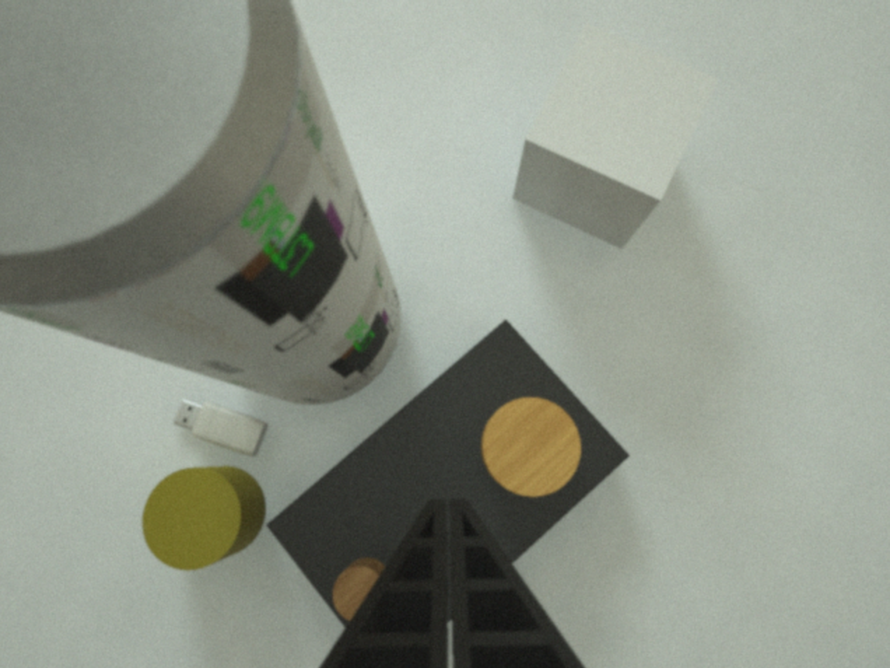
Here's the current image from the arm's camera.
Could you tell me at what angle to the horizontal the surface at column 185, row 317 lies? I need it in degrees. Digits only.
90

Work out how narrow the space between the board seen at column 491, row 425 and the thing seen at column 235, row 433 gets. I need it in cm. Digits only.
1.9

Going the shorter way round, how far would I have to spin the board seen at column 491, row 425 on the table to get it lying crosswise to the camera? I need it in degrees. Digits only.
41

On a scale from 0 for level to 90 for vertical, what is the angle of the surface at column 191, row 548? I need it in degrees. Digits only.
0

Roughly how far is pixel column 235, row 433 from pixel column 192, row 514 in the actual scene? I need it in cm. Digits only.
2.8

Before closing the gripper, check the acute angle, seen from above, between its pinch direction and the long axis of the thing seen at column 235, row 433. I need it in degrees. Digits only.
20

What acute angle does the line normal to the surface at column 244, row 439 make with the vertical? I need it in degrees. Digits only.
2

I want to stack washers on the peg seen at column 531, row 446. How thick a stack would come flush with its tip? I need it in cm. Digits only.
1.3

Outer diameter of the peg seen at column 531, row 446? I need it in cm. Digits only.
2.5

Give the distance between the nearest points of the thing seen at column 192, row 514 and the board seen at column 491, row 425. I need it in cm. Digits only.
0.5

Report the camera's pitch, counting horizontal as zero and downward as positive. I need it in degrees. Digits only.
79

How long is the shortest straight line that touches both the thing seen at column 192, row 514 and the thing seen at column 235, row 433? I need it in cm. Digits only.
0.5

